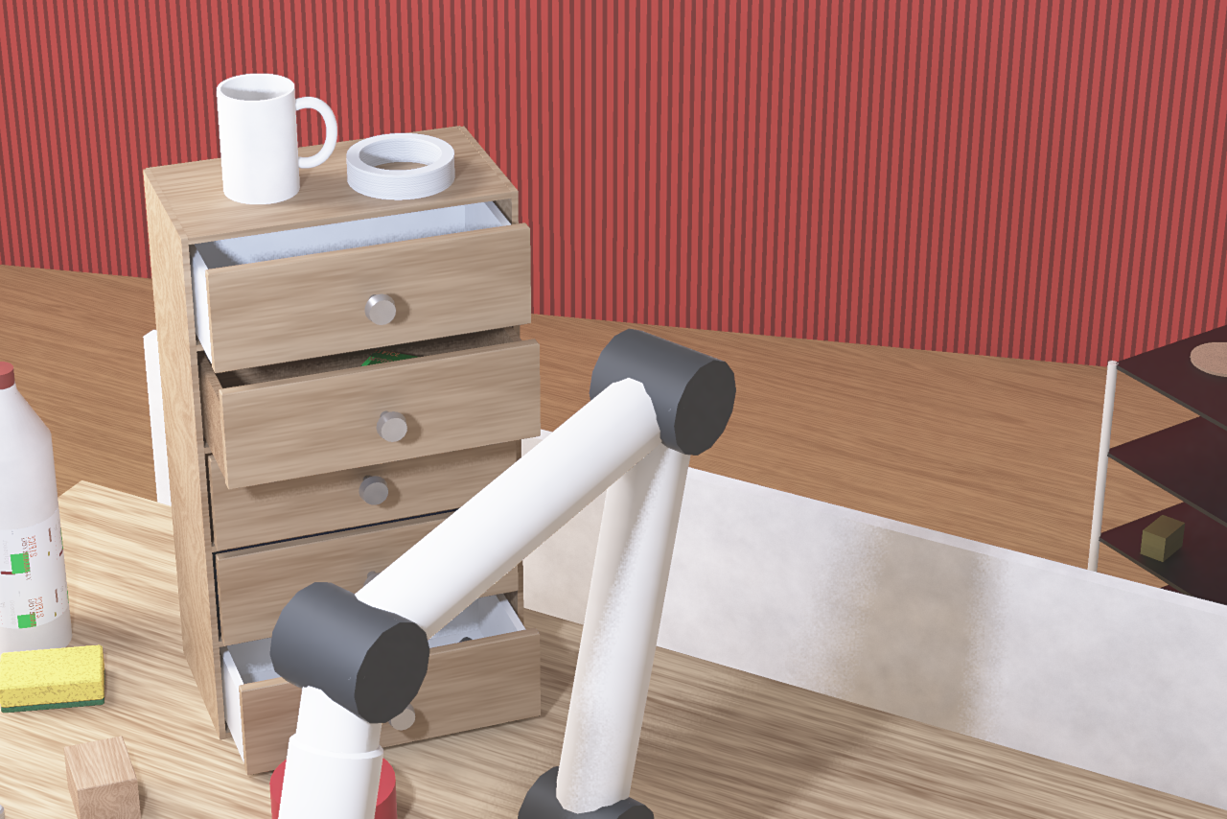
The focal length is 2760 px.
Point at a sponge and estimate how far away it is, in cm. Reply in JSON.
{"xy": [52, 679], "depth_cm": 270.5}
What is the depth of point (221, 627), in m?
2.606
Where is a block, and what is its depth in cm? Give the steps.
Position in the image: (102, 780)
Opposite edges: (68, 789), (135, 776)
Apparent size = sqrt((135 - 68)**2 + (789 - 776)**2) = 68 px
Physical size ~ 6.1 cm
Depth = focal length * physical size / apparent size = 2760 * 6.1 / 68 = 247.6 cm
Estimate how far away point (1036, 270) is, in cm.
504.6
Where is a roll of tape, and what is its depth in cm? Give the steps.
Position in the image: (403, 179)
Opposite edges: (347, 166), (453, 166)
Apparent size = 453 - 347 = 106 px
Physical size ~ 9.6 cm
Depth = focal length * physical size / apparent size = 2760 * 9.6 / 106 = 250.0 cm
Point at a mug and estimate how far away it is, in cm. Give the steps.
Position in the image: (265, 137)
Opposite edges: (274, 75), (283, 199)
Apparent size = sqrt((283 - 274)**2 + (199 - 75)**2) = 124 px
Physical size ~ 11.4 cm
Depth = focal length * physical size / apparent size = 2760 * 11.4 / 124 = 253.7 cm
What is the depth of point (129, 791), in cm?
253.6
